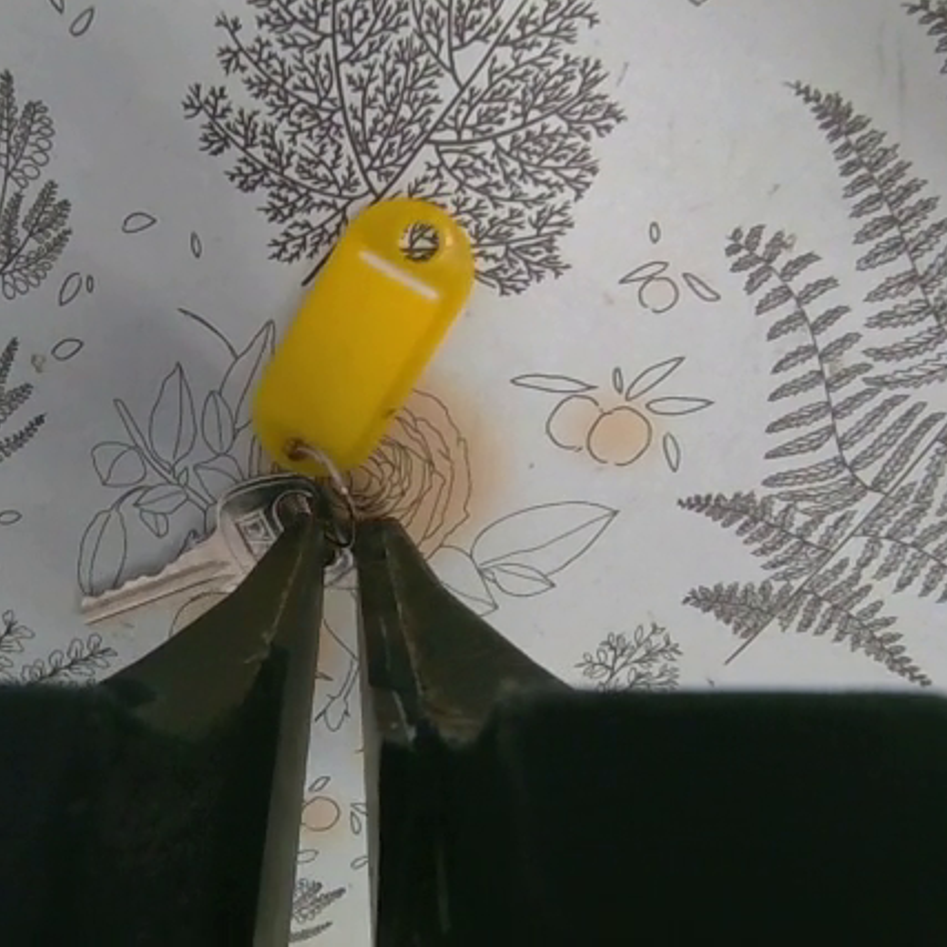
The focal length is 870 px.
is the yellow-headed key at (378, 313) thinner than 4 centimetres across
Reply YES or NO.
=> YES
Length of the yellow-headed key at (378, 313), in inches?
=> Approx. 1.9 inches
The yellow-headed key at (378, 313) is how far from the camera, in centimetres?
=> Approx. 13.5 centimetres
